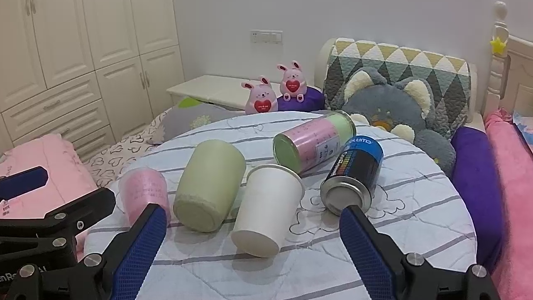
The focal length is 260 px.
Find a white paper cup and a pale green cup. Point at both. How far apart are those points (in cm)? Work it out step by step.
White paper cup: pixel (275, 190), depth ≈ 26.8 cm
Pale green cup: pixel (213, 175), depth ≈ 29.5 cm
Difference in the image plane ≈ 7.1 cm
Depth difference = 29.5 - 26.8 = 2.7 cm
Distance = √(difference in the image plane² + depth difference²) = √(7.1² + 2.7²) = 7.6 cm
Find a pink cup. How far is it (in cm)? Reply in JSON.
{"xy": [143, 186], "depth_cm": 29.2}
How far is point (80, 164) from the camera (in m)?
0.943
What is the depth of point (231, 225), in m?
0.299
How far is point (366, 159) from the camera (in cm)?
29.5
